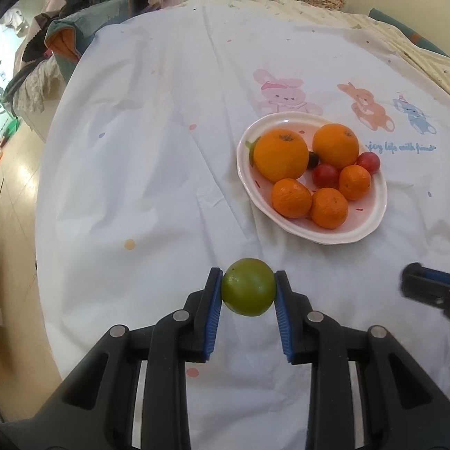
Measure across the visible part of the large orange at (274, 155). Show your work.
Real size ≈ 6.1 cm
Opposite edges: (253, 159), (308, 150)
Size in pixels = √((308 - 253)² + (159 - 150)²) = 56 px
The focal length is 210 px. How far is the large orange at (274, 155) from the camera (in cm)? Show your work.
Depth = focal length · real size / size in pixels = 210 · 6.1 / 56 = 22.9 cm
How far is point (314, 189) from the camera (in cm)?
25.1
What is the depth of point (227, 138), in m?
0.254
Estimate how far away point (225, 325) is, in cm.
16.7
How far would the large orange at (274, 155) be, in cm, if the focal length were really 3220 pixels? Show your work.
Depth = focal length · real size / size in pixels = 3220 · 6.1 / 56 = 350.8 cm
